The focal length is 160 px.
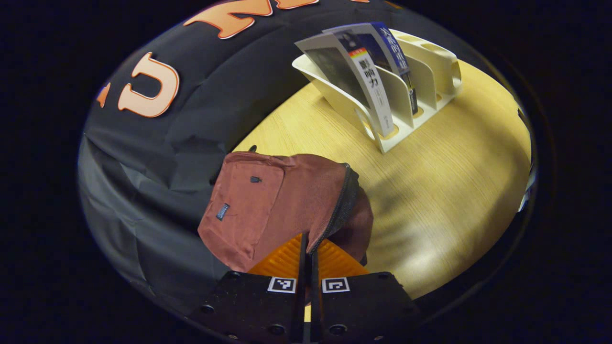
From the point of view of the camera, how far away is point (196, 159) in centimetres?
56.6

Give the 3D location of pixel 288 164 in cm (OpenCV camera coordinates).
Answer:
(-3.3, -2.1, 29.8)

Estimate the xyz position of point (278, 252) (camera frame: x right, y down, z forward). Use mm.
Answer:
(-20, 68, 102)

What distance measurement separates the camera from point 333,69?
209 millimetres

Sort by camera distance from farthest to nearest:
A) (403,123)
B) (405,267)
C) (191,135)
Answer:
1. (191,135)
2. (403,123)
3. (405,267)

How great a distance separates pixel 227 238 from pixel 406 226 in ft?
1.192

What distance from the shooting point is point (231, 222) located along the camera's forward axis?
0.314 m

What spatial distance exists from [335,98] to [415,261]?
14.30 inches

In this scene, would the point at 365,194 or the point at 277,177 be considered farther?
the point at 277,177

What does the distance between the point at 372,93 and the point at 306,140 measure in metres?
0.259

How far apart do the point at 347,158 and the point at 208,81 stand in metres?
0.515

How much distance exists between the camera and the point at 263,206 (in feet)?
0.982

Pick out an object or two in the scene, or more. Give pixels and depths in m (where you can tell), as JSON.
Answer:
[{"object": "wooden table", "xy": [454, 181]}, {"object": "white bookshelf", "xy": [335, 96]}, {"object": "maroon schoolbag", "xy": [267, 200], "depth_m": 0.299}]

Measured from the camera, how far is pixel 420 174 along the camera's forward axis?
8.56 inches

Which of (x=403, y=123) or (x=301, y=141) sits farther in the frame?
(x=301, y=141)

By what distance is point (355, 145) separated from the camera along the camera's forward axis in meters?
0.322

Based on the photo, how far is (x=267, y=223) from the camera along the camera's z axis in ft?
0.910

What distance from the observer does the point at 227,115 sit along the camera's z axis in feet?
1.650
